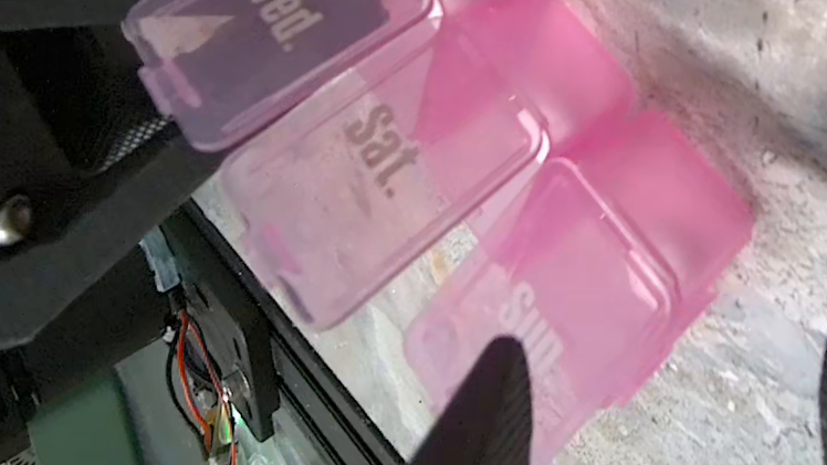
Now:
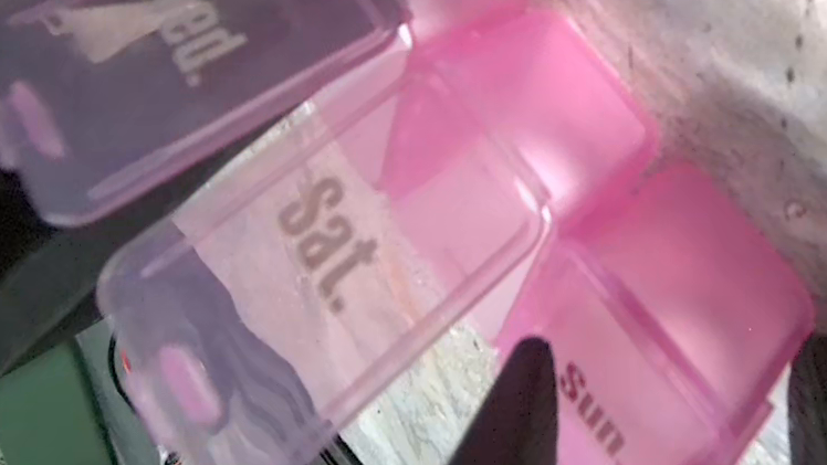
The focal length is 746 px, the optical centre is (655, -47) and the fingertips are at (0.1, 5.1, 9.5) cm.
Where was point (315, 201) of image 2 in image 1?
[374, 120]
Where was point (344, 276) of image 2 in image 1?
[394, 172]
